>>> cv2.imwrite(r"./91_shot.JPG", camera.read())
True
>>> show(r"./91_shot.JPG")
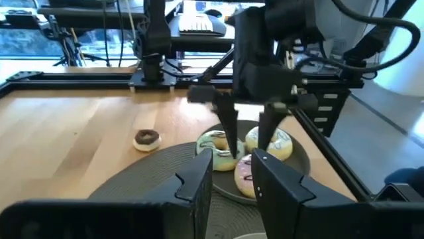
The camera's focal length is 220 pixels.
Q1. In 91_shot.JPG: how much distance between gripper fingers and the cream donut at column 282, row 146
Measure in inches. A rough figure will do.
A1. Straight-line range from the fingertips to the cream donut at column 282, row 146: 11 inches.

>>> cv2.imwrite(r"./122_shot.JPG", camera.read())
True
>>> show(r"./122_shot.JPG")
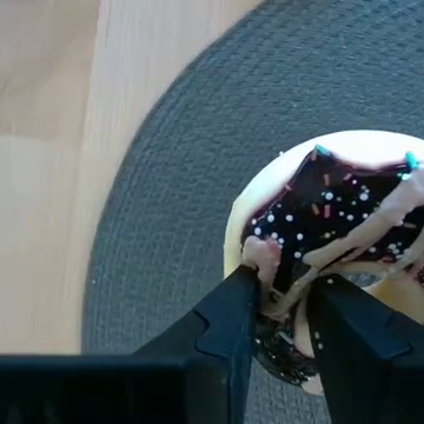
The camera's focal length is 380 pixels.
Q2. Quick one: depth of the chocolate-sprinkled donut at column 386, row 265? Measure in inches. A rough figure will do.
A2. The estimated depth of the chocolate-sprinkled donut at column 386, row 265 from the camera is 3 inches.

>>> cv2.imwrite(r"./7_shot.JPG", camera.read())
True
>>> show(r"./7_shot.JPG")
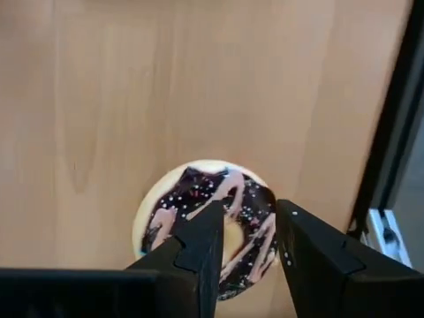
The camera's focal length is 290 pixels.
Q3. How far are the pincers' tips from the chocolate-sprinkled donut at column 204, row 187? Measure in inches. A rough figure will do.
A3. Measured at the fingertips, my distance to the chocolate-sprinkled donut at column 204, row 187 is 2 inches.

